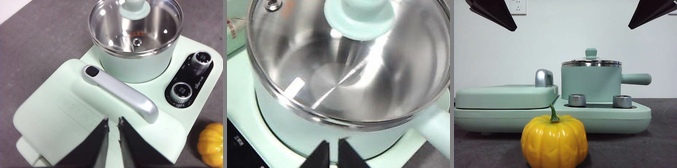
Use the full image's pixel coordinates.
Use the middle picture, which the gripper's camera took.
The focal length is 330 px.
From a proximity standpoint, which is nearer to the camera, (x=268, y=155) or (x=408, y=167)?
(x=268, y=155)

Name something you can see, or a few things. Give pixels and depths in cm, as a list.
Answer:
- steamer [312,133]: 22.9 cm

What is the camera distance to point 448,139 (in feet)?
0.796

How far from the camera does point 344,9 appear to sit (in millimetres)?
214

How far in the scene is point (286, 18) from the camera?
0.240 meters

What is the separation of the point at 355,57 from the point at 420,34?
56 mm

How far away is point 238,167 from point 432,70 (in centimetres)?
17.1

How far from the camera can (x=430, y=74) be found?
238 mm

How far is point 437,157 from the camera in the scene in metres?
0.358

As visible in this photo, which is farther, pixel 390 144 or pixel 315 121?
pixel 390 144

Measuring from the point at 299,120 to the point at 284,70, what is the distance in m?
0.036

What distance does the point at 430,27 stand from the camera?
255 mm

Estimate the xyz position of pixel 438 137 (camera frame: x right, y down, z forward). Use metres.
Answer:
(0.074, 0.040, 0.245)

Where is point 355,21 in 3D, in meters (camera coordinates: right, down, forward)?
(0.011, -0.041, 0.215)

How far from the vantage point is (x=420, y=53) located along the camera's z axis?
245 millimetres

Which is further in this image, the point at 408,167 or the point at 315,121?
the point at 408,167

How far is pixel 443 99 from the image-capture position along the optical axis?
325 millimetres

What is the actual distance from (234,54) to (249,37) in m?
0.098
